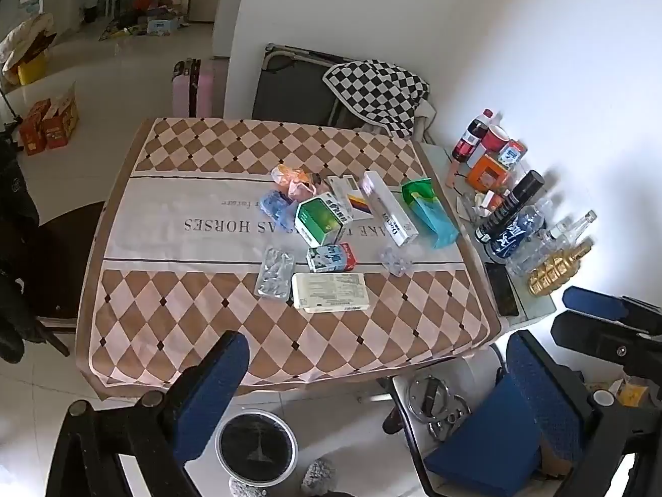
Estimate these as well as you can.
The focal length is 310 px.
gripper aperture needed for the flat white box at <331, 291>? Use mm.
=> Around 75 mm
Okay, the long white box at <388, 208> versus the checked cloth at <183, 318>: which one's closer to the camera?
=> The checked cloth
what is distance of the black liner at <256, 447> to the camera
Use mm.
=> Around 818 mm
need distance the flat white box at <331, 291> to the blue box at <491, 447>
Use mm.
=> Around 560 mm
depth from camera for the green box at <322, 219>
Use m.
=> Around 0.568 m
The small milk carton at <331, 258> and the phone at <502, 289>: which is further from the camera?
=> The phone
